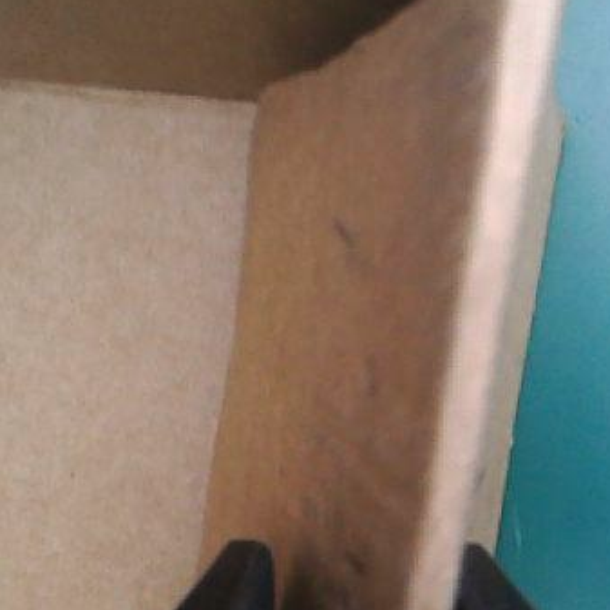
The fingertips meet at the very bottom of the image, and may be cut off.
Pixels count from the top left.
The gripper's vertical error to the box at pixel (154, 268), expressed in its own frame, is 2.6cm up.
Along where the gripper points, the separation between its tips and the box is 8.5cm.
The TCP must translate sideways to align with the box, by 4.2cm to the left.
